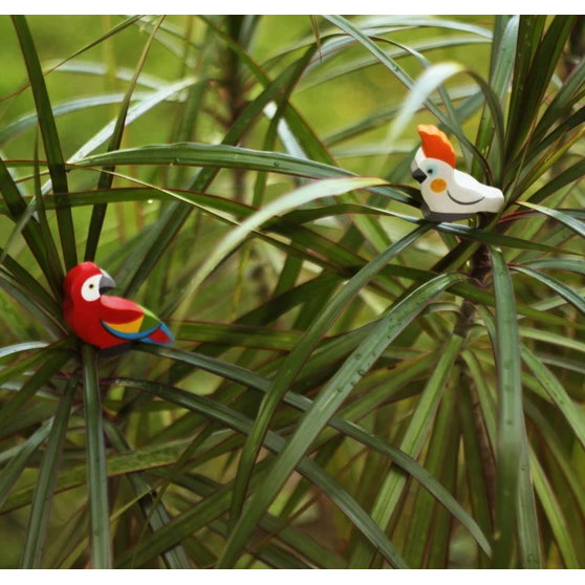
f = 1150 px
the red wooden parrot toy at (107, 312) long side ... 3.2 inches.
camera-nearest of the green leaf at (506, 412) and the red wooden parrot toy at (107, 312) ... The green leaf.
